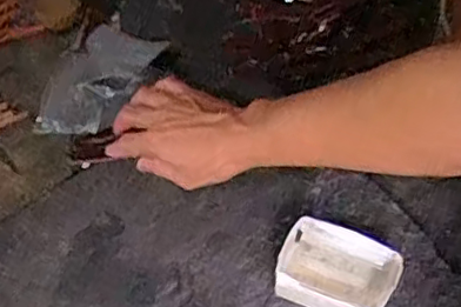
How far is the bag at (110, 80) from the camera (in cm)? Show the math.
Edges: (120, 29), (49, 134)
True span ≈ 14.6 cm
Span in pixels = √((120 - 49)² + (134 - 29)²) = 127 px
Focal length ≈ 690 px
Depth = focal length · true span / span in pixels = 690 · 14.6 / 127 = 79.3 cm
